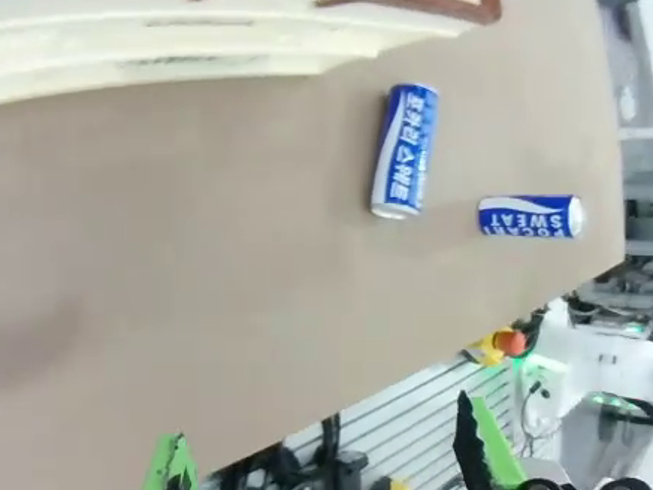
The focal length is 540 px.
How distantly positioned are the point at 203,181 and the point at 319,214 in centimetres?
12.3

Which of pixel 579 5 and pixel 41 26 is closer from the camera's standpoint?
pixel 41 26

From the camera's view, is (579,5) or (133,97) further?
(579,5)

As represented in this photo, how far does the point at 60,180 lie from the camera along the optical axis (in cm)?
35.9

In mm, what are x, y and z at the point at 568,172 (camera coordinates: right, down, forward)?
(408, -128, 849)

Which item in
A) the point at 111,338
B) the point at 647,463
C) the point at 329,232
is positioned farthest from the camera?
the point at 647,463

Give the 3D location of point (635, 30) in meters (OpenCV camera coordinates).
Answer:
(2.477, -1.765, 3.623)

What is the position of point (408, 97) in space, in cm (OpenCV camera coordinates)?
(8.4, -15.0, 53.3)

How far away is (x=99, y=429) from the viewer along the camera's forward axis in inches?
14.88

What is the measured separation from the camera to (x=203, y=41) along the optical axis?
317 millimetres

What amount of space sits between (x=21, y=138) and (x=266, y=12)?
199 millimetres

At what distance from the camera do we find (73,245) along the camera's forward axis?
366 mm

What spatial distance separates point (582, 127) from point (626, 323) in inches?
81.57

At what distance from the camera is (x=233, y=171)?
45.2 cm

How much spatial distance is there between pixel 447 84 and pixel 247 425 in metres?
0.453

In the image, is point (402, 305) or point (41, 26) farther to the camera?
point (402, 305)

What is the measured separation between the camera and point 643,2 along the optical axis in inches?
138.99

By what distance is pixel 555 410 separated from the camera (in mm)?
998

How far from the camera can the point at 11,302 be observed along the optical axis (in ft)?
1.105

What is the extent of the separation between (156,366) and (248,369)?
3.50 inches

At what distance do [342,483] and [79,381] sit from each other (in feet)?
1.423

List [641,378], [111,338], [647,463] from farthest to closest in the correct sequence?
1. [647,463]
2. [641,378]
3. [111,338]

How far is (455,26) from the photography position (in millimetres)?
356
